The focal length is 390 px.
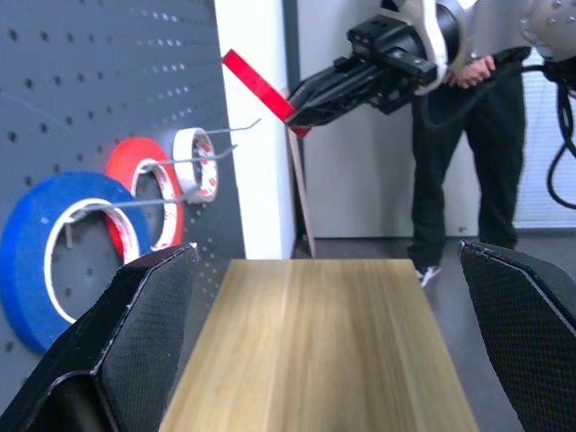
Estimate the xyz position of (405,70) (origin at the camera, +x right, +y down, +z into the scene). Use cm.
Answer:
(8.2, -10.2, 26.9)

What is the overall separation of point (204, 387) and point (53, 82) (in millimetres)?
299

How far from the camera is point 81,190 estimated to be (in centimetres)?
23.4

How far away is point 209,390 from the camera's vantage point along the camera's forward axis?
0.38 metres

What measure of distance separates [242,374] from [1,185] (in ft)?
0.94

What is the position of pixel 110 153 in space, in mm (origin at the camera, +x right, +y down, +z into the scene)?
(-130, -45, 285)

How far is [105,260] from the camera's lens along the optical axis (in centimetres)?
26.7

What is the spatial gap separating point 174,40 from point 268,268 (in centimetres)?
33.0

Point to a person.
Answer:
[499, 170]

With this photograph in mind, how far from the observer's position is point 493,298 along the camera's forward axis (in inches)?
3.41

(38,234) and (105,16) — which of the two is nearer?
(38,234)

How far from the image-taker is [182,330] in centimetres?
9.2

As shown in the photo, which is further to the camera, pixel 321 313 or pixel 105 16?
pixel 321 313

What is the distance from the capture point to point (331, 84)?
11.10 inches

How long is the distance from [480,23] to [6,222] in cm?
33.0

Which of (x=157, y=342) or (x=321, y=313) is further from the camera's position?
(x=321, y=313)

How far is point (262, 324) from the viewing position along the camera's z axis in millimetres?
466

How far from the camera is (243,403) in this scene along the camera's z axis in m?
0.36
